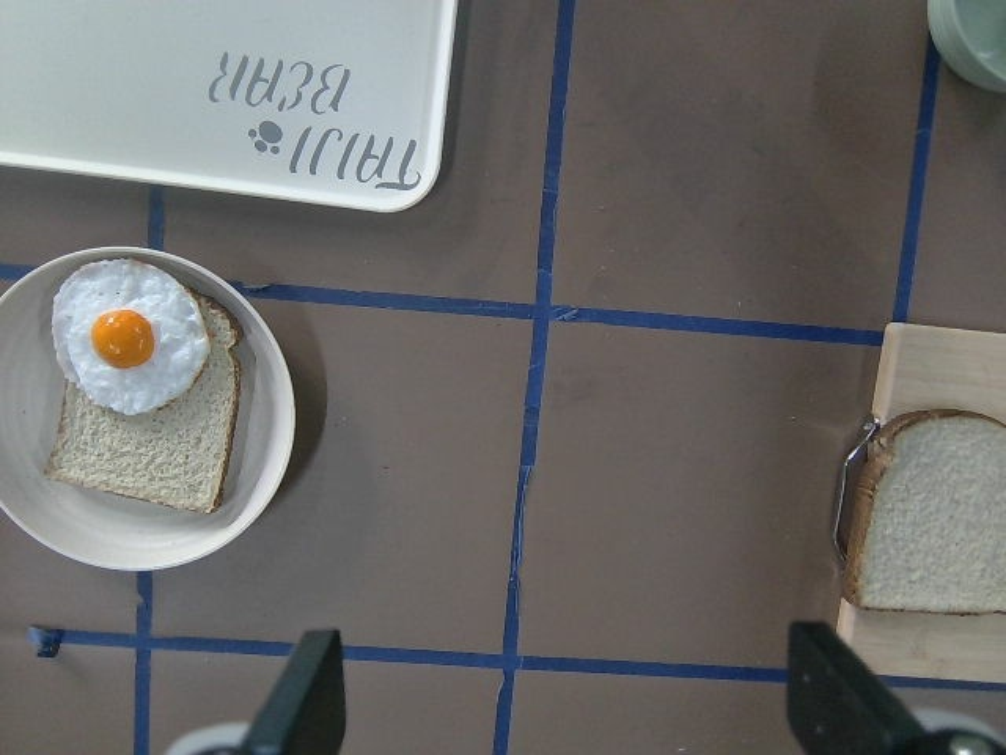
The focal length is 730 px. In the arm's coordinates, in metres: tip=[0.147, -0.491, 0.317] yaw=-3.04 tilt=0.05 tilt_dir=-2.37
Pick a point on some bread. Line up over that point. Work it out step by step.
Bread: at (928, 535)
Where the gripper would land: (507, 435)
Gap right in the image ~ 0.270 m
Gap up in the image ~ -0.069 m
Image right, in the arm's axes = (cos(yaw), sin(yaw)) = (cos(-3.04), sin(-3.04)) = (-0.995, -0.101)
Image up, in the arm's axes = (-sin(yaw), cos(yaw)) = (0.101, -0.995)
Move = gap right * image right + gap up * image up = 0.270 * (-0.995, -0.101) + (-0.069) * (0.101, -0.995) = (-0.276, 0.041) m
Target = tip + move = (0.147, -0.491) + (-0.276, 0.041) = (-0.129, -0.450) m
Distance to move = sqrt((-0.276)**2 + 0.041**2) = 0.279 m
Lined up to begin with (within 0.02 m)? 0.279 >= 0.02, so no
